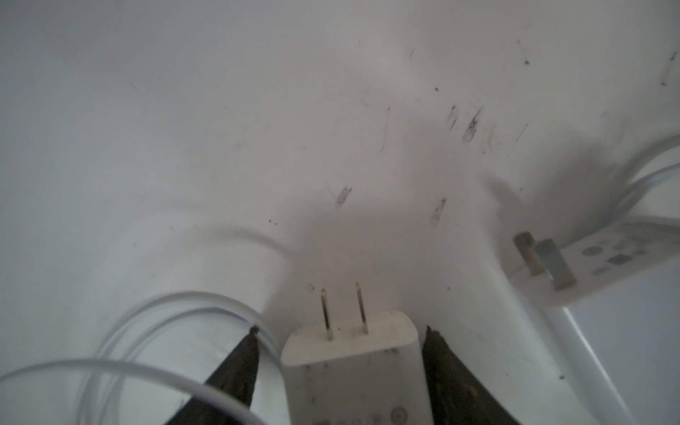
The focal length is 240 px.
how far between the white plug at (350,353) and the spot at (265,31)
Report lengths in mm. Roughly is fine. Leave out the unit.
124
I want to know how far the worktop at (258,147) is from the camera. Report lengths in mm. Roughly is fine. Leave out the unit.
102
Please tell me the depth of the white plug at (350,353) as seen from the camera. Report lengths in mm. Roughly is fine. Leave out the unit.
74
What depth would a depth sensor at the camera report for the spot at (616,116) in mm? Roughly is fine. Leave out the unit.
101
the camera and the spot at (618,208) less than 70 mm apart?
no
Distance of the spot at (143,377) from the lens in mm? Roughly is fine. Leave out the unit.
98
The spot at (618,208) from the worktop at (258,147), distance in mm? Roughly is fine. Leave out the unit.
153
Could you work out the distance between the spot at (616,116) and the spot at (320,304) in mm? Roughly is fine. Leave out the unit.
146
